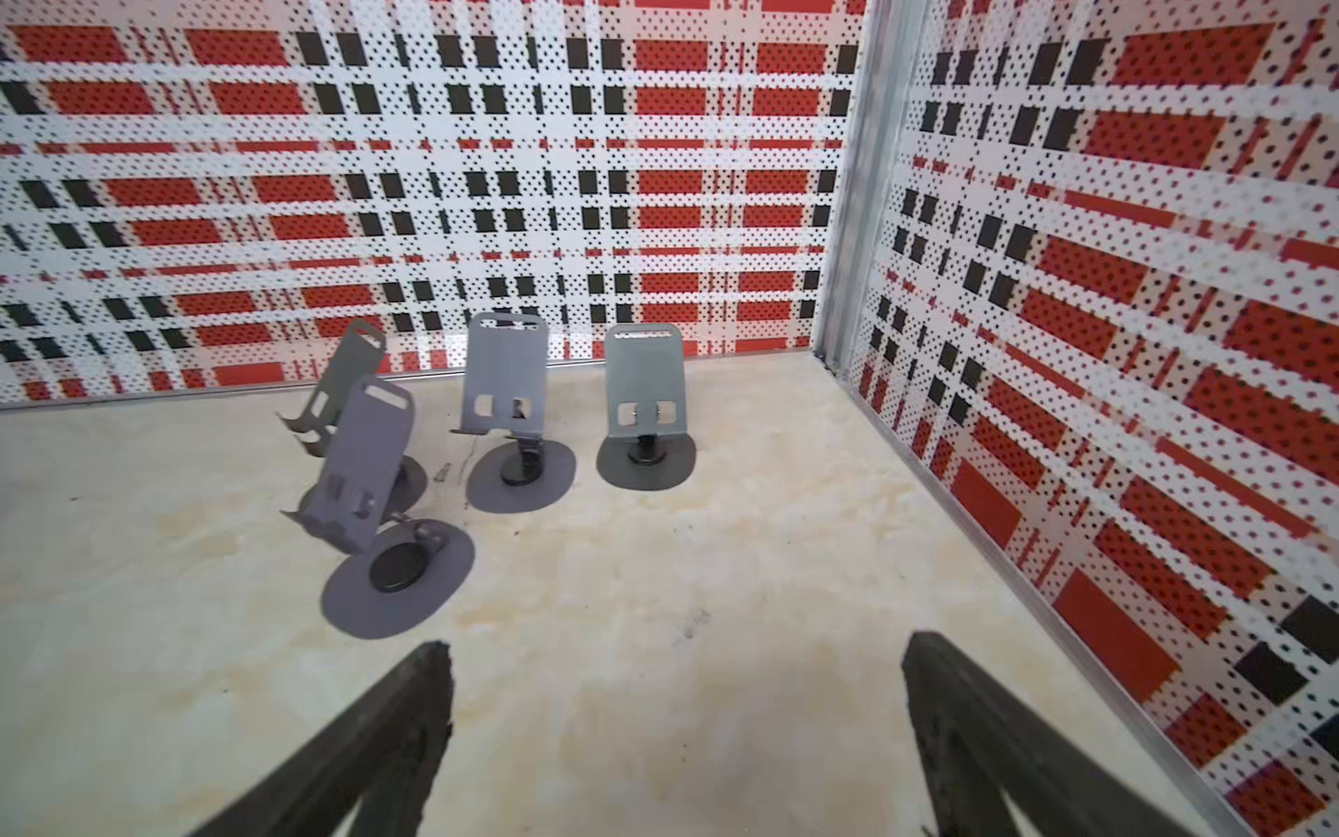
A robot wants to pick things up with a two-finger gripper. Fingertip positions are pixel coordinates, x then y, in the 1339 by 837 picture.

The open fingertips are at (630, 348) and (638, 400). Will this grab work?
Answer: Yes

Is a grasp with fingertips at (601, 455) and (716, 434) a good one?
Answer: No

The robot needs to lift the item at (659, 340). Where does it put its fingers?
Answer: [[587, 381], [702, 379]]

